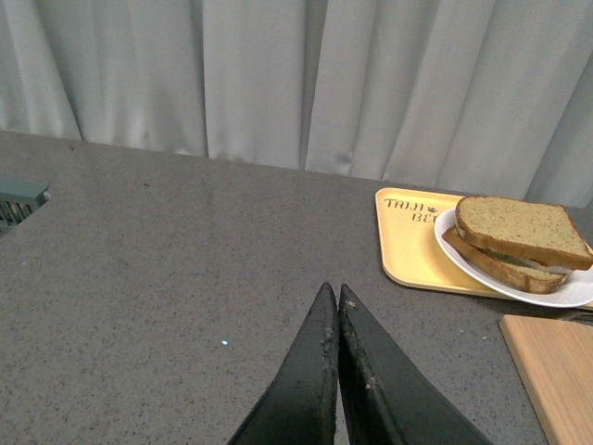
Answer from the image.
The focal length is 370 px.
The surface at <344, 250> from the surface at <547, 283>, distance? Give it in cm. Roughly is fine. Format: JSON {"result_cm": 24}
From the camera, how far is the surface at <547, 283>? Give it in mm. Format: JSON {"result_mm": 430}
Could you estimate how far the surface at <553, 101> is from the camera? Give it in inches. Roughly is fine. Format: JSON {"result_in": 22}
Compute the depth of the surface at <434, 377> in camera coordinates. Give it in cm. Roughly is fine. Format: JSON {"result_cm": 36}
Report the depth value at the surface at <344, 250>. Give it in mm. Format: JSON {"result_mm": 507}
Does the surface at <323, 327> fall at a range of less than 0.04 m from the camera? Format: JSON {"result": false}
